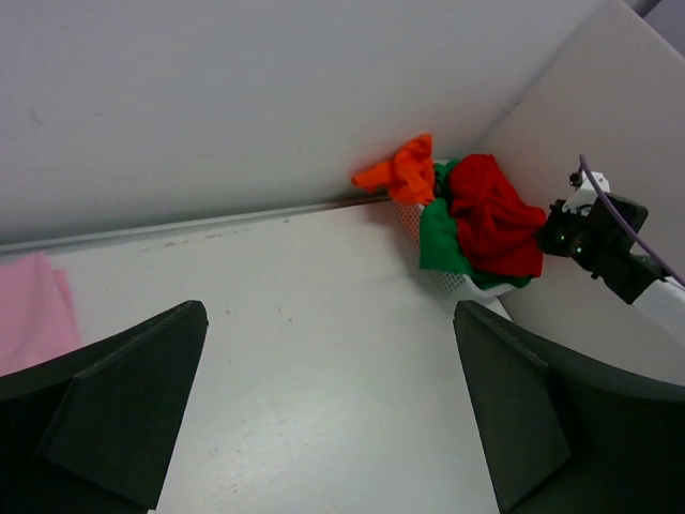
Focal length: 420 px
am i right that the surface at column 268, row 313 is further from camera than the surface at column 84, row 462
(Y/N)
Answer:
Y
Quick one: the surface at column 345, row 146 or the surface at column 164, row 175, which is farther out from the camera? Answer in a sentence.
Answer:
I'd go with the surface at column 345, row 146.
How far off is the surface at column 477, row 187 from the surface at column 268, row 313? [centimeters] Tell me briefly.
Answer:
Looks like 54.6 centimeters.
Let me know whether the surface at column 477, row 187 is farther from the camera than 170 centimeters. (Y/N)
Answer:
N
How much distance separates the camera from the surface at column 196, row 200? [centimeters] Answer in a sentence.
Answer:
The depth is 74.0 centimeters.
Camera distance of the surface at column 215, row 241? [centimeters] Answer in a sentence.
Answer:
The depth is 73.7 centimeters.
Estimate how far the surface at column 196, row 200 lies from the surface at column 164, row 175 in the physical scene. [centimeters] Tell me briefly.
Answer:
Straight line: 9.4 centimeters.
